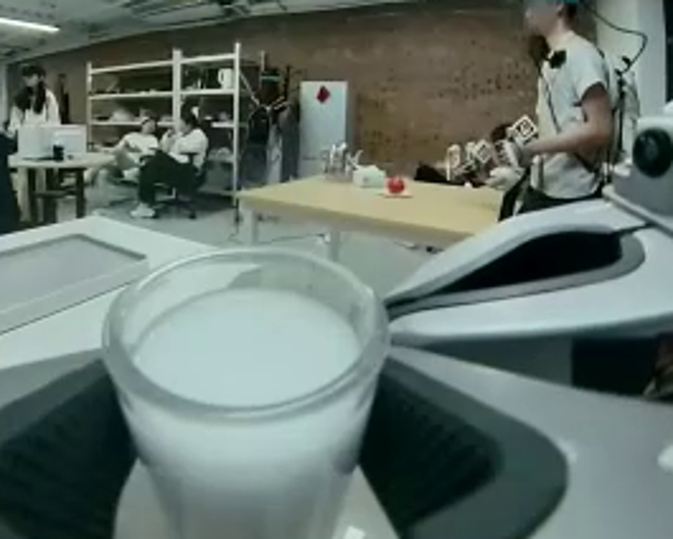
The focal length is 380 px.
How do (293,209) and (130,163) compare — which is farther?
(130,163)

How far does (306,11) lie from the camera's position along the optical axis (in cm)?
327.2

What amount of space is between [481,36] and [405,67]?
0.75 m

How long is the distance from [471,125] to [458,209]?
2.50 metres

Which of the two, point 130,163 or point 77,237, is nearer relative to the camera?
point 77,237

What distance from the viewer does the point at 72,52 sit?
3.60m

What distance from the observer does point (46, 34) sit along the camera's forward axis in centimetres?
332.2

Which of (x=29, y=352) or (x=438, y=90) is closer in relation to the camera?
(x=29, y=352)

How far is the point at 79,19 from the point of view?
3.28 meters

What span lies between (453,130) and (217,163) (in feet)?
7.92

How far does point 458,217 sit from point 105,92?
449.7 centimetres

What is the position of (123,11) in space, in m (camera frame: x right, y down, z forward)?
(-2.418, -2.937, 3.290)

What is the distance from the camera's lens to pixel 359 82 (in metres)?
3.42

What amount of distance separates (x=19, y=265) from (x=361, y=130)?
3.46 m

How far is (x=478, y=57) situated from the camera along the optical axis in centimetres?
308.6

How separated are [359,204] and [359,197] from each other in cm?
12.4

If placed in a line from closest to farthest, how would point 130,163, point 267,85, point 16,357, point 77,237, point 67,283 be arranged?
1. point 16,357
2. point 67,283
3. point 77,237
4. point 130,163
5. point 267,85

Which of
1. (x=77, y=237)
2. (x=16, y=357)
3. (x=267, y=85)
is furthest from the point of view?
(x=267, y=85)

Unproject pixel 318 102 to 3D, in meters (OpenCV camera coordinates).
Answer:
(-0.119, -1.426, 3.105)

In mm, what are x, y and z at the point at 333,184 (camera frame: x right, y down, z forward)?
(-5, -352, 1588)

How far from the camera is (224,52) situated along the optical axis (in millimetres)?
3630

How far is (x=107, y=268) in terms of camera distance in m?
0.53

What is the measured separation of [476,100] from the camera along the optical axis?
3.22 m
